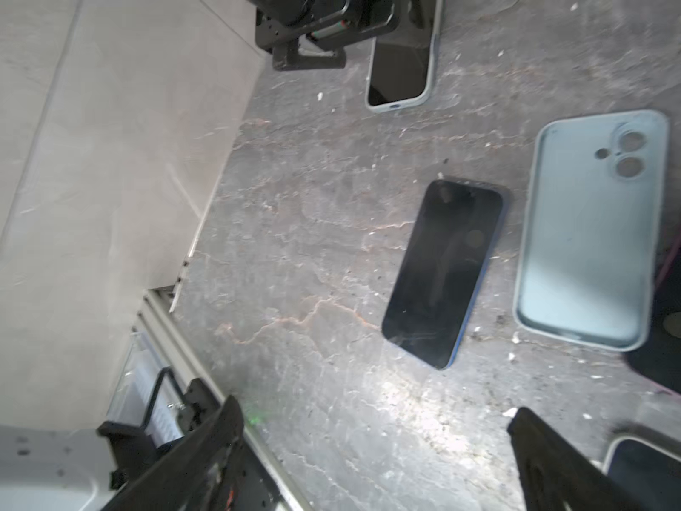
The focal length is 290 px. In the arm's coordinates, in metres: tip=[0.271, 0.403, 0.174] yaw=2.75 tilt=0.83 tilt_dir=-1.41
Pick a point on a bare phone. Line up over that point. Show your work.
Bare phone: at (446, 274)
Spot straight below the gripper: (471, 360)
Gap right in the picture: about -0.016 m
Gap up in the picture: about 0.067 m
Picture right, in the arm's axes = (cos(yaw), sin(yaw)) = (cos(2.75), sin(2.75)) = (-0.924, 0.382)
Picture up, in the arm's axes = (-sin(yaw), cos(yaw)) = (-0.382, -0.924)
Move = gap right * picture right + gap up * picture up = -0.016 * (-0.924, 0.382) + 0.067 * (-0.382, -0.924) = (-0.011, -0.068) m
Target = tip + move = (0.271, 0.403) + (-0.011, -0.068) = (0.260, 0.335) m
Length of the move = sqrt((-0.011)^2 + (-0.068)^2) = 0.069 m
Lined up already (within 0.02 m)? 0.069 >= 0.02, so no
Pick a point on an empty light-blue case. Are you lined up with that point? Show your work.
Empty light-blue case: at (587, 230)
Spot straight below the gripper: (471, 360)
Gap right in the picture: about 0.089 m
Gap up in the picture: about 0.090 m
Picture right, in the arm's axes = (cos(yaw), sin(yaw)) = (cos(2.75), sin(2.75)) = (-0.924, 0.382)
Picture up, in the arm's axes = (-sin(yaw), cos(yaw)) = (-0.382, -0.924)
Move = gap right * picture right + gap up * picture up = 0.089 * (-0.924, 0.382) + 0.090 * (-0.382, -0.924) = (-0.117, -0.049) m
Target = tip + move = (0.271, 0.403) + (-0.117, -0.049) = (0.154, 0.354) m
Length of the move = sqrt((-0.117)^2 + (-0.049)^2) = 0.127 m
Lined up (within 0.02 m)? 0.127 >= 0.02, so no
